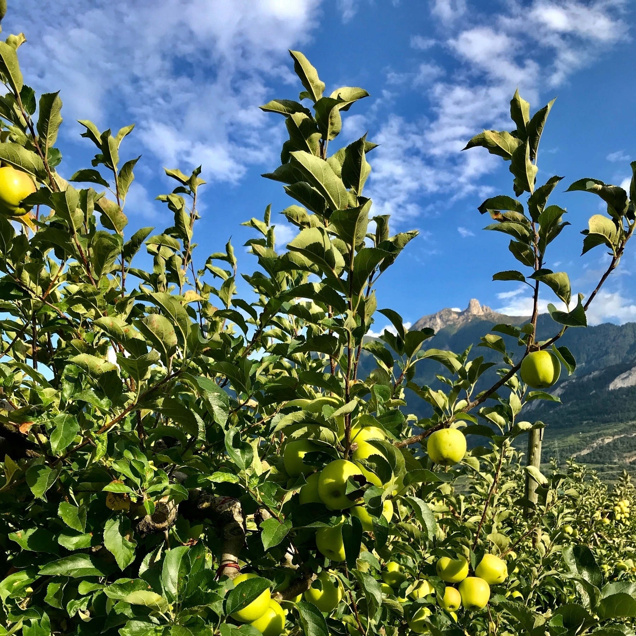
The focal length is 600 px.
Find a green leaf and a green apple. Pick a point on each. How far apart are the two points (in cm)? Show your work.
Green leaf: at (76, 567), depth ≈ 80.7 cm
Green apple: at (337, 483), depth ≈ 78.8 cm
Gap in the image plane ≈ 37.0 cm
Depth gap = 80.7 - 78.8 = 1.9 cm
Total distance = √(gap in the image plane² + depth gap²) = √(37.0² + 1.9²) = 37.0 cm
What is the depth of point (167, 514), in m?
0.866
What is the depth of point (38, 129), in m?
0.963
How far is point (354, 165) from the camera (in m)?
0.770
